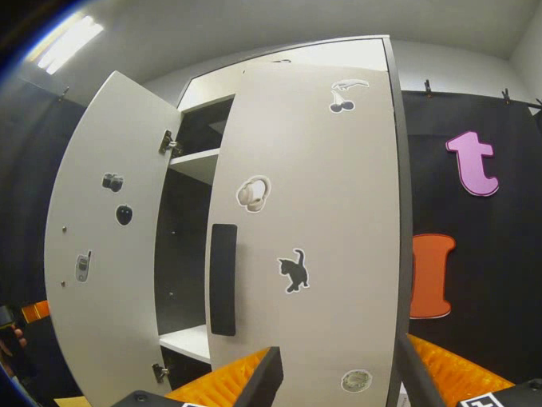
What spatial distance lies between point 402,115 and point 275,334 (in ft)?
1.47

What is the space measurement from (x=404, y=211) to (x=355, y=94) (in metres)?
0.26

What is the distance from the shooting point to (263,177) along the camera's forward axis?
421 mm

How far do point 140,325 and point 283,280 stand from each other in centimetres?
39.0

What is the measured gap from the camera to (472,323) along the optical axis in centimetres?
52.9

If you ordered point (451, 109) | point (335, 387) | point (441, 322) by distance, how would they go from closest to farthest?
point (335, 387) < point (441, 322) < point (451, 109)

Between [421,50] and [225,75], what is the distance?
1478mm

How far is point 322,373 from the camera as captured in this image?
29.5cm

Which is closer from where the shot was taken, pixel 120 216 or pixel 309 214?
pixel 309 214

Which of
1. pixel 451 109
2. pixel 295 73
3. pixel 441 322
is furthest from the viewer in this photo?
pixel 451 109

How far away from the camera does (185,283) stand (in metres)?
0.65

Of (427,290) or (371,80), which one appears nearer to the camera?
(371,80)

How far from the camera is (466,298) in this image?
22.14 inches

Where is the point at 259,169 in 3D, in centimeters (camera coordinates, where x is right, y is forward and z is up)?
(-2.1, 42.8, 6.4)

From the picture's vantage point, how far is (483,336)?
49.5cm

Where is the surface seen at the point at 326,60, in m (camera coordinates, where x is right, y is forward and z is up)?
(0.097, 0.474, 0.360)

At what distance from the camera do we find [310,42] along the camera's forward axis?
0.52m

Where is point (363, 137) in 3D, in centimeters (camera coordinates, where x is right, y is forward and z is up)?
(14.0, 37.6, 12.3)

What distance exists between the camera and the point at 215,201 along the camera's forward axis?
44.6cm

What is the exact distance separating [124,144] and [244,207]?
32.6 cm

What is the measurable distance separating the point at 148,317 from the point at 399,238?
562 millimetres

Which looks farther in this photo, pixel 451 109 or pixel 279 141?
pixel 451 109

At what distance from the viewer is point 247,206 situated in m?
0.42
